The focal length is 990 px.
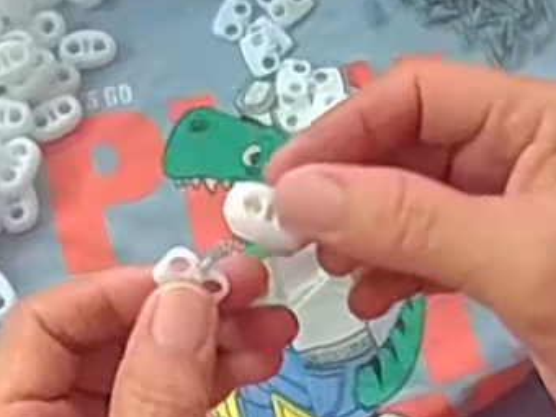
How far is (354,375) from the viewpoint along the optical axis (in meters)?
0.35

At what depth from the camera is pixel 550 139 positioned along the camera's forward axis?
0.25m

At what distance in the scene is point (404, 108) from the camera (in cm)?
26.1

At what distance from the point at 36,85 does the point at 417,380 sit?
0.586 feet

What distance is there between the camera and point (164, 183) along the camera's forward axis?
374 mm

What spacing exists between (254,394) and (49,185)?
0.11 m

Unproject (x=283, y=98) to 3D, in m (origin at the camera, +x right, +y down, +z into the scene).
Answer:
(0.002, -0.043, 0.387)

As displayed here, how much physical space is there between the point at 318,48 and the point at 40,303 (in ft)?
0.61

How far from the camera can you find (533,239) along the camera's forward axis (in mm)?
233

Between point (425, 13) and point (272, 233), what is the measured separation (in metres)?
0.18

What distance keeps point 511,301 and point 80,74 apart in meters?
0.21

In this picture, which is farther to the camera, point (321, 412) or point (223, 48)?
point (223, 48)

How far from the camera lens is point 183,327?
243 mm

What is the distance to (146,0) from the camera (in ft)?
1.30

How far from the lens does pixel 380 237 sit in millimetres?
242

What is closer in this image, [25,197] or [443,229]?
[443,229]

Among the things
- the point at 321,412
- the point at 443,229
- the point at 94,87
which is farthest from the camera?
the point at 94,87

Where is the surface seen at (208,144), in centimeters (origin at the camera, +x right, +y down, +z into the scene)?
(-2.7, -2.4, 38.0)

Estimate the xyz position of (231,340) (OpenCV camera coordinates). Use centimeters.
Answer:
(-1.3, 3.6, 27.5)

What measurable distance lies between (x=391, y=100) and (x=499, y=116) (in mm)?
27

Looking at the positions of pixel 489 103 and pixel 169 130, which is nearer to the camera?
pixel 489 103

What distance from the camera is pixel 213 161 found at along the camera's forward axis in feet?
1.24

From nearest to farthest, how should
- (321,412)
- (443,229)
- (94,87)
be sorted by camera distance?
(443,229)
(321,412)
(94,87)
